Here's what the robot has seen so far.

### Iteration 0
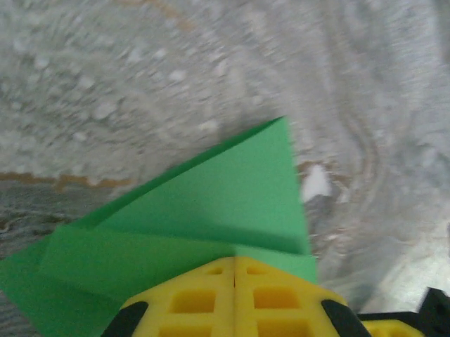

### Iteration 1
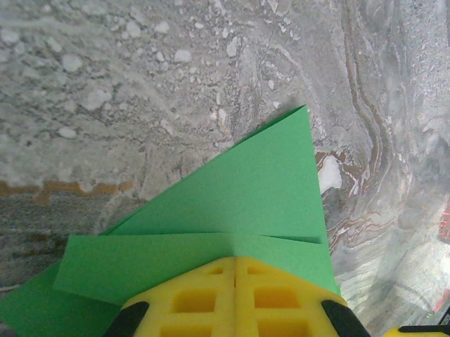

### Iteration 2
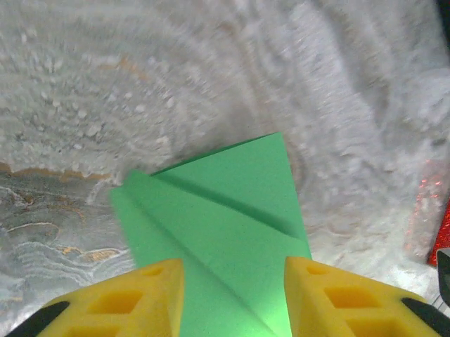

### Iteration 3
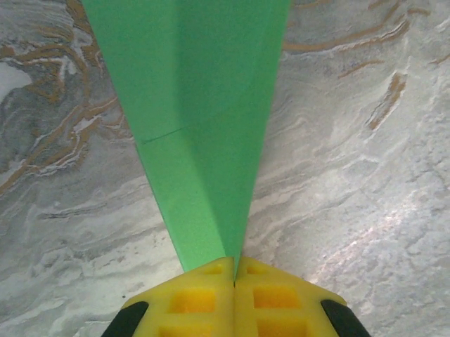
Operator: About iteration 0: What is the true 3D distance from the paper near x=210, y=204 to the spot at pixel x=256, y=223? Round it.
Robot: 2 centimetres
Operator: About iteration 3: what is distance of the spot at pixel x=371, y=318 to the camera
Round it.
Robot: 10 centimetres
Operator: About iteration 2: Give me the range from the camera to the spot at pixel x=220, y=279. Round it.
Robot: 15 centimetres
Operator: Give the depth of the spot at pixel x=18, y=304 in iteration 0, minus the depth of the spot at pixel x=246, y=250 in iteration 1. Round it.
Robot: -2 centimetres
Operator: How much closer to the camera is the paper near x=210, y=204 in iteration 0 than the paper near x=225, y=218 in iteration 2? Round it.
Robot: 5 centimetres
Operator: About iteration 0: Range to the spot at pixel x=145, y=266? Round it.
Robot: 8 centimetres
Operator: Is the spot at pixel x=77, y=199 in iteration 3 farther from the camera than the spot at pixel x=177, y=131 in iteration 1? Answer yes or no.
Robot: yes
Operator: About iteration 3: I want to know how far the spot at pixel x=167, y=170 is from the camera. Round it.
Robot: 10 centimetres
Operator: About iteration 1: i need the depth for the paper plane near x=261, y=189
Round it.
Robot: 9 centimetres
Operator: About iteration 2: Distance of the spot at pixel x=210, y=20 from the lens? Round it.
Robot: 14 centimetres
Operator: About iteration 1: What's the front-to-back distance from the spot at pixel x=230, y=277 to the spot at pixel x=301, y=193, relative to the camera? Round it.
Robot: 3 centimetres
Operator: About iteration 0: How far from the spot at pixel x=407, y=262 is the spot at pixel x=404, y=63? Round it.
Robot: 16 centimetres
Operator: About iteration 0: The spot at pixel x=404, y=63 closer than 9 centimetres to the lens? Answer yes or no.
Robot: no
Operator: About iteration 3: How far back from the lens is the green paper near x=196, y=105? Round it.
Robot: 10 centimetres
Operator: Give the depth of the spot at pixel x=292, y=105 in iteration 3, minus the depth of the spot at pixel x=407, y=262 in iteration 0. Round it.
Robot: -12 centimetres
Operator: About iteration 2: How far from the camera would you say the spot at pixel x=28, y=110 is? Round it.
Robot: 10 centimetres
